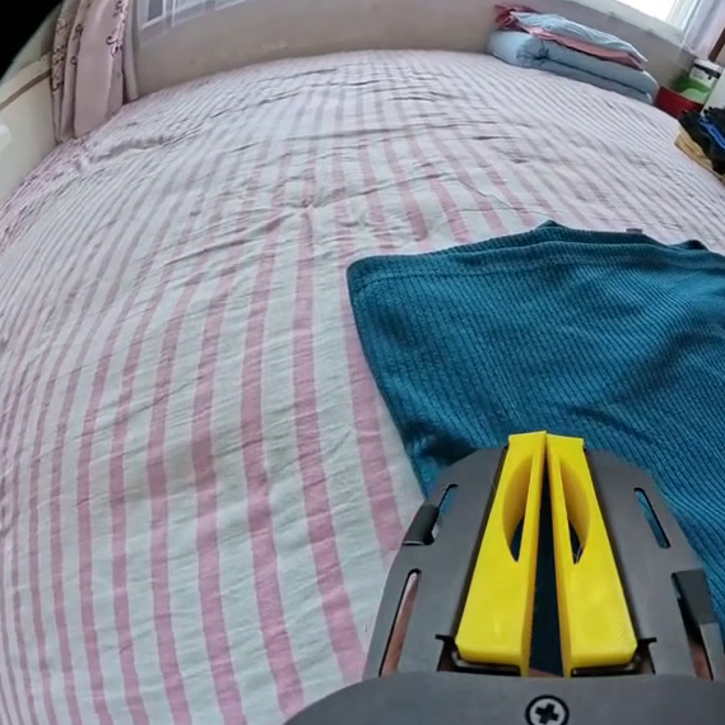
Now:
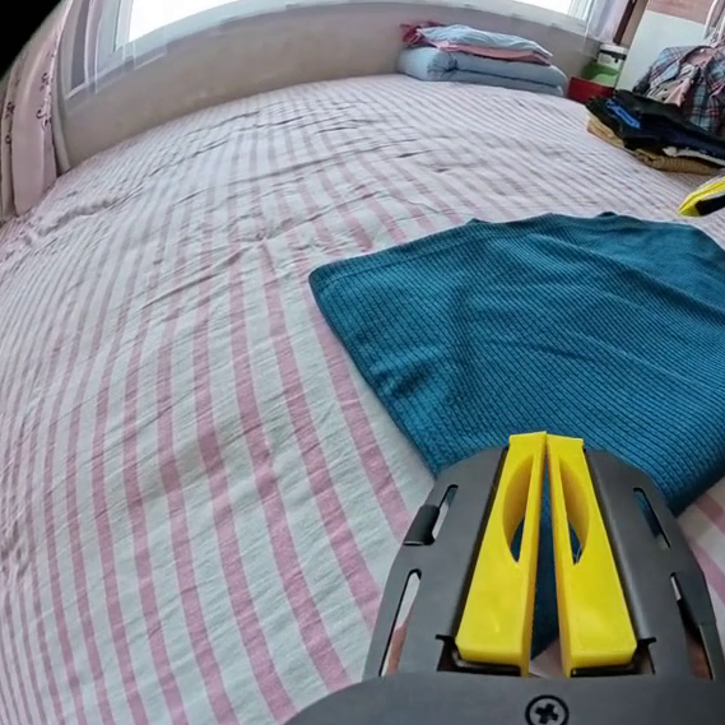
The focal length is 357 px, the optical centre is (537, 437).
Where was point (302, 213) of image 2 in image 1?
[357, 184]
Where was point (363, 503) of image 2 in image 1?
[366, 565]
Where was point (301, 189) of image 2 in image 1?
[362, 157]
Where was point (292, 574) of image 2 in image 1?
[275, 631]
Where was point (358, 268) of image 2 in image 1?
[407, 270]
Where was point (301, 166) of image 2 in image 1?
[367, 132]
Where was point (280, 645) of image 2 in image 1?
[255, 705]
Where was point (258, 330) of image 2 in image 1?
[279, 318]
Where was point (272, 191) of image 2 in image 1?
[330, 154]
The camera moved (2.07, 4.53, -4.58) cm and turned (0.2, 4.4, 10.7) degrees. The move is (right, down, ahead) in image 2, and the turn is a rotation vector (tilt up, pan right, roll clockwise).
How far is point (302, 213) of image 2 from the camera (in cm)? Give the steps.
Same point in image 1: (357, 184)
Lens distortion: too large to triangulate
Depth ~ 36.6 cm
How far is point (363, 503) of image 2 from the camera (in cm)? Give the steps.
Same point in image 1: (366, 565)
Lens distortion: too large to triangulate
Depth ~ 21.3 cm
